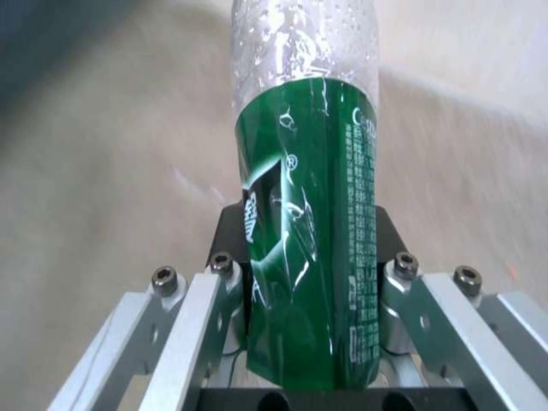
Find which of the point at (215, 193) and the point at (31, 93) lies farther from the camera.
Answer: the point at (31, 93)
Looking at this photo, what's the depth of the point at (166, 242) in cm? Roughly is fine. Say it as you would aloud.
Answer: forty-seven centimetres
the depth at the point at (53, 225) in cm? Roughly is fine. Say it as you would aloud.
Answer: forty-eight centimetres
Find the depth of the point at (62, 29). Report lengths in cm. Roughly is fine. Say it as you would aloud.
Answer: sixty-two centimetres
